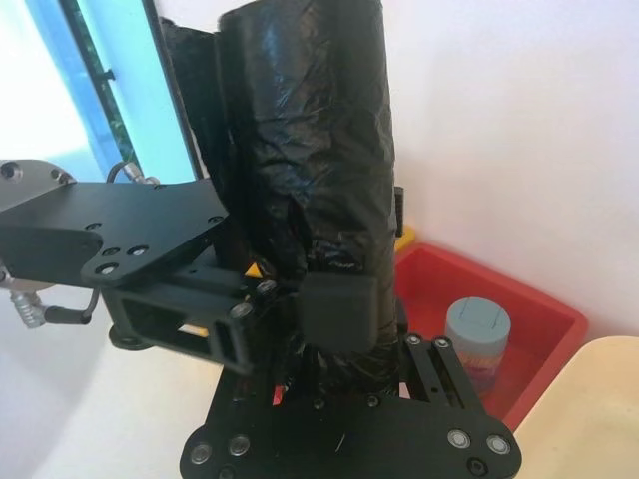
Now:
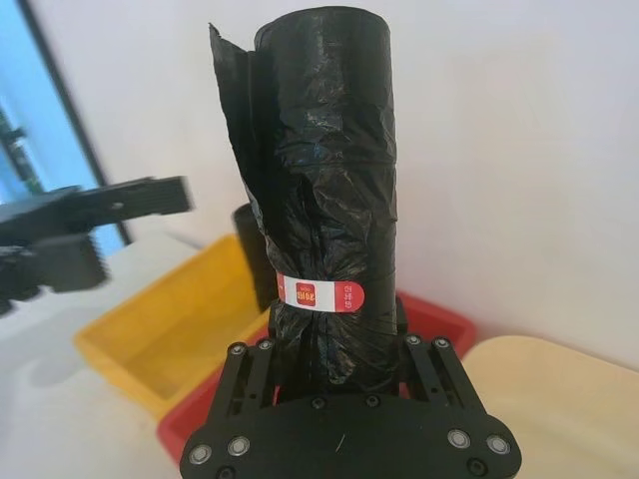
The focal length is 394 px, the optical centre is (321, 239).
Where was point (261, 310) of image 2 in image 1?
hidden
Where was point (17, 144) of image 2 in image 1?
[106, 85]
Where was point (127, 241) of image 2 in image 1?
hidden
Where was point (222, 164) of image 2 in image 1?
hidden
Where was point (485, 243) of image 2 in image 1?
[623, 230]
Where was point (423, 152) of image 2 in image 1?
[565, 117]
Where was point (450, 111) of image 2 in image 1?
[617, 68]
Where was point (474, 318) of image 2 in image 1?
[586, 311]
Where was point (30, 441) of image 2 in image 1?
[121, 365]
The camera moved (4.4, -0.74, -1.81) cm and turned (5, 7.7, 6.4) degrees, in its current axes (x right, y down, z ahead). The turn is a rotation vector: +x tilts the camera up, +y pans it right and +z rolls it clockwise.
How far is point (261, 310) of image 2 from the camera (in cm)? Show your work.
Match in image 1: hidden, so can't triangulate
Estimated depth ≈ 47.0 cm
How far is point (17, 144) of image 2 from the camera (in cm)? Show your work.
Match in image 1: (106, 85)
Lens distortion: small
Without the rotation = (106, 85) rotated by (-5, -7.7, -6.4) degrees = (24, 141)
Shift in x = 24 - 17 = 7 px, too small to triangulate
Estimated depth ≈ 139.5 cm
